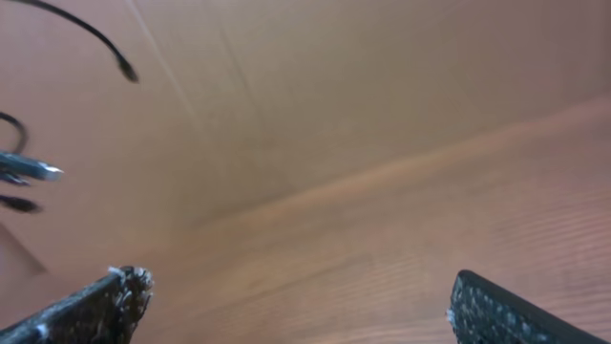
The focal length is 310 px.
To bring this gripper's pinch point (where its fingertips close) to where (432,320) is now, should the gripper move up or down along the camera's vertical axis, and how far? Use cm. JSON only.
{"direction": "down", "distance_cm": 12.1}

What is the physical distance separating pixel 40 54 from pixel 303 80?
547 millimetres

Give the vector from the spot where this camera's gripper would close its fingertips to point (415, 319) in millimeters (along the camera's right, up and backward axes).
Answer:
(120, -124, -233)

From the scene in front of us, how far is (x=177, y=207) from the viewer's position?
2.512 ft

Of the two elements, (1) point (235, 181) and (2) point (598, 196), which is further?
(1) point (235, 181)

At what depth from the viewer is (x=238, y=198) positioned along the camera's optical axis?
28.88 inches

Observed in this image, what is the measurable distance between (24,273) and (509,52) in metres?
1.351

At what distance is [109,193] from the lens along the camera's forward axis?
0.770 metres

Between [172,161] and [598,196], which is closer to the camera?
[598,196]

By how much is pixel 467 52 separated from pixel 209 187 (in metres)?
0.599

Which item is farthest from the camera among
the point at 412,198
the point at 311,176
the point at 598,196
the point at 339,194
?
the point at 311,176

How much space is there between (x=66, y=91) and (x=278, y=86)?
466 mm

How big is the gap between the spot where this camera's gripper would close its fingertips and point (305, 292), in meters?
0.355

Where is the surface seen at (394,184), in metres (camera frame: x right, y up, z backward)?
(0.168, -0.026, -0.567)

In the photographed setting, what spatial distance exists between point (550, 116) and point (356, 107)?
34.6 cm

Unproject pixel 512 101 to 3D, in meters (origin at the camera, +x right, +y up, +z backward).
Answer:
(0.392, 0.129, -0.576)

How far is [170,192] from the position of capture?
748 millimetres

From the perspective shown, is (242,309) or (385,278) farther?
(242,309)

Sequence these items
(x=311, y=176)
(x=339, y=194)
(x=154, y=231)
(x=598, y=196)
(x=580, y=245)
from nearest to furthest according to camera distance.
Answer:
1. (x=580, y=245)
2. (x=598, y=196)
3. (x=339, y=194)
4. (x=311, y=176)
5. (x=154, y=231)

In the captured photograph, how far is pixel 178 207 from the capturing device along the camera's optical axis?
0.765 metres

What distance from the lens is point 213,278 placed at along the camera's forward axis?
540 mm

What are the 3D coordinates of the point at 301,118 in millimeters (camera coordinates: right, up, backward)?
(-3, 105, -634)

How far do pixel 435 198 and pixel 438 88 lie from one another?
8.82 inches

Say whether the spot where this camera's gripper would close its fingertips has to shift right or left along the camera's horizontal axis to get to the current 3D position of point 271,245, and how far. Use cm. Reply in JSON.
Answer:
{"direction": "left", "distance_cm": 5.6}

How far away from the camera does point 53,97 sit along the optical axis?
2.208ft

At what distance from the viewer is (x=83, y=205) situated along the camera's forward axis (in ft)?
2.620

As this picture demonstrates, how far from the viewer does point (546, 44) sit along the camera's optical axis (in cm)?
52.9
